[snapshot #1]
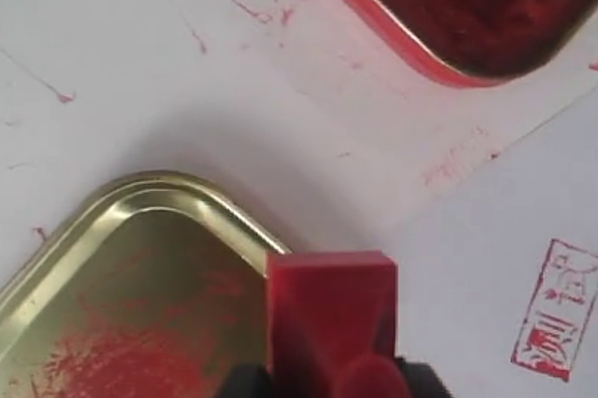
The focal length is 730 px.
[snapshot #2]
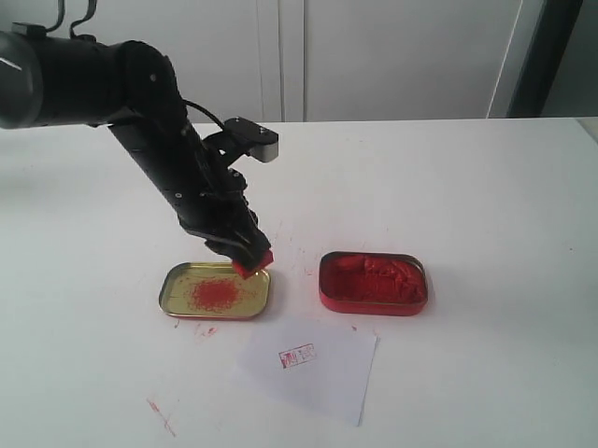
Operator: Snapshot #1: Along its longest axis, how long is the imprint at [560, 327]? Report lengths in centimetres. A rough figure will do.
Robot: 4 centimeters or so.
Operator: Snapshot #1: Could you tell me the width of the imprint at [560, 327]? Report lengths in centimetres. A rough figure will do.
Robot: Roughly 2 centimeters.
